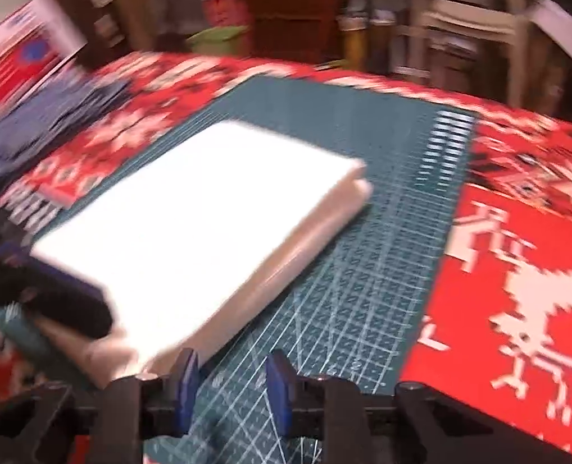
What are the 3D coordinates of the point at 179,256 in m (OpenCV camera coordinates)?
(-0.056, 0.013, 0.216)

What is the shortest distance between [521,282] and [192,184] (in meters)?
0.23

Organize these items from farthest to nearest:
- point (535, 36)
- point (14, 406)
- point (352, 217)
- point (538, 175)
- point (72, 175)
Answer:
point (535, 36)
point (72, 175)
point (538, 175)
point (352, 217)
point (14, 406)

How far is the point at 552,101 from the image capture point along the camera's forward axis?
4.488ft

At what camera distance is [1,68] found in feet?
4.12

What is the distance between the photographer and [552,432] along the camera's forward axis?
163 millimetres

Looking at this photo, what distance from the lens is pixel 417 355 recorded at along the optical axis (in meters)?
0.21

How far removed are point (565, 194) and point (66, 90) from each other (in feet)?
1.99

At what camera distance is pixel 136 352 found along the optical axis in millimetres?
171

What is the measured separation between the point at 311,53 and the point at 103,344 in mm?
1846

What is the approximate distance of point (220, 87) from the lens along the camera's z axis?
1.719ft

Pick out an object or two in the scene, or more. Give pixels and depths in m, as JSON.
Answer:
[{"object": "cloth", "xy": [208, 219], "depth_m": 0.236}]

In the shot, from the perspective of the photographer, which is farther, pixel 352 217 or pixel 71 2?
pixel 71 2

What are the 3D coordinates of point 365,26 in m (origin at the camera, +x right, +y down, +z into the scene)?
(0.345, -0.837, 1.542)

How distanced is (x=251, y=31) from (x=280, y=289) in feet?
6.42

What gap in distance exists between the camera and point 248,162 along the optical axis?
0.28m

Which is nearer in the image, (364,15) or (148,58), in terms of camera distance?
(148,58)

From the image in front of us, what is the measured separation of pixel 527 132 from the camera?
1.310ft
